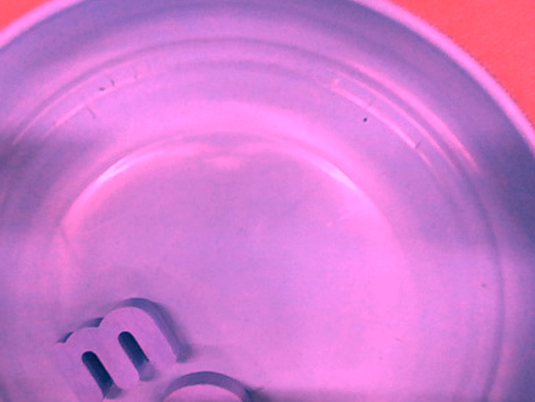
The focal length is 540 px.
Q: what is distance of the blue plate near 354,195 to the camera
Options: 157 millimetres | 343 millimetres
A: 157 millimetres
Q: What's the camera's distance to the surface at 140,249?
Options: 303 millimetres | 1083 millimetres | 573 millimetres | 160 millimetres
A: 160 millimetres
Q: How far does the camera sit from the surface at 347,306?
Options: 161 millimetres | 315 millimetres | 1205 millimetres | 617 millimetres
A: 161 millimetres
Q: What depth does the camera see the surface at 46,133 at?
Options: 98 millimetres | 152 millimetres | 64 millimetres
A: 152 millimetres
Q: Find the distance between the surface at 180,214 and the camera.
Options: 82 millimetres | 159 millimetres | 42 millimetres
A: 159 millimetres
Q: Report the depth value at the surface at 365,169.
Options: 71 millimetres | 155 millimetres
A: 155 millimetres
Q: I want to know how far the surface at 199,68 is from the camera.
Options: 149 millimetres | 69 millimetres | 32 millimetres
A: 149 millimetres
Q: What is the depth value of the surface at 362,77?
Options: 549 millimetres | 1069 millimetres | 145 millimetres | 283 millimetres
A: 145 millimetres
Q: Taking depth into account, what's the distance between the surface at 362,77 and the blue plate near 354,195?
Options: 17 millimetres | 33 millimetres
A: 33 millimetres
